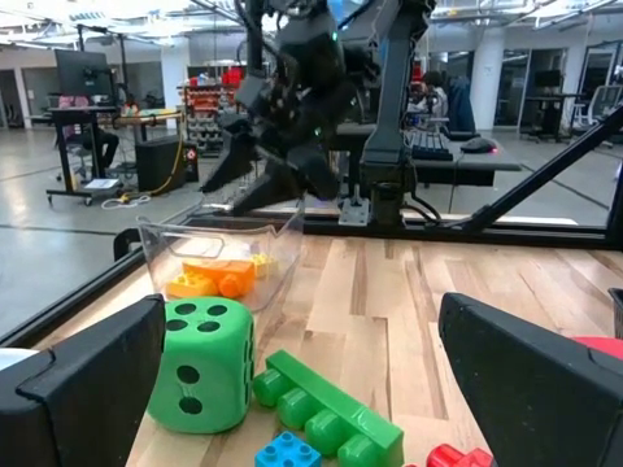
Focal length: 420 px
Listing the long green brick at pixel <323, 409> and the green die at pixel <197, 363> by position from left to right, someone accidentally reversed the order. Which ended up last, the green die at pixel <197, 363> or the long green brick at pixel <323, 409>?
the green die
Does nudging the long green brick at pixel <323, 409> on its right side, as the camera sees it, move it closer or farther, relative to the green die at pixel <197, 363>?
closer
